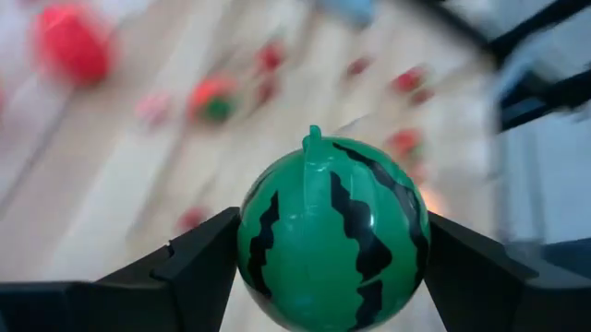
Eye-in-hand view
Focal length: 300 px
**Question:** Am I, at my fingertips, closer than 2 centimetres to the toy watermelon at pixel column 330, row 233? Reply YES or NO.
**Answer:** NO

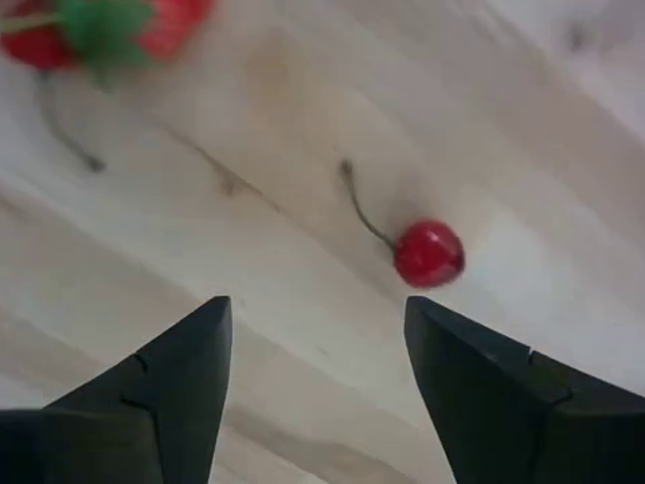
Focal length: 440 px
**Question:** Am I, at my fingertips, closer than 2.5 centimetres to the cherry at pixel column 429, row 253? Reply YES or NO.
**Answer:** NO

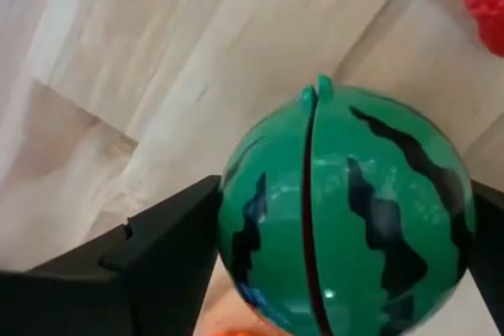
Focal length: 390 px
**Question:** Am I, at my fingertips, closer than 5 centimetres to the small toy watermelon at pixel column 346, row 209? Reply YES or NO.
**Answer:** YES

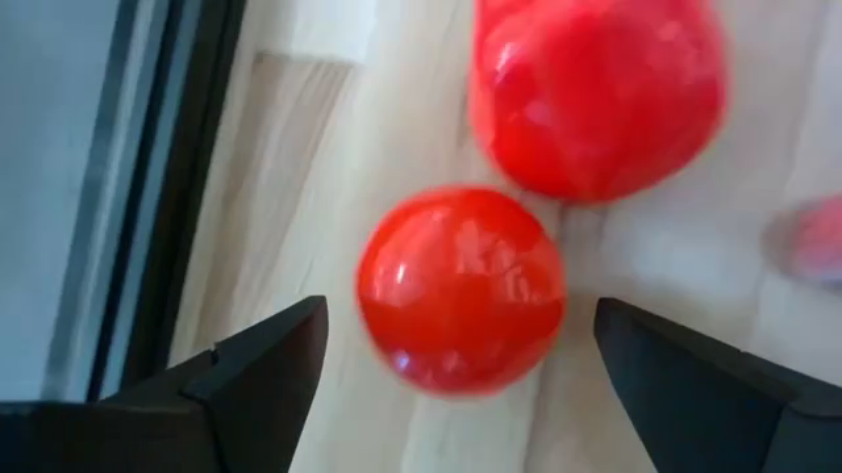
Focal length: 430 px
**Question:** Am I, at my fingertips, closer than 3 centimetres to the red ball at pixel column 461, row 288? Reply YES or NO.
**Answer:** YES

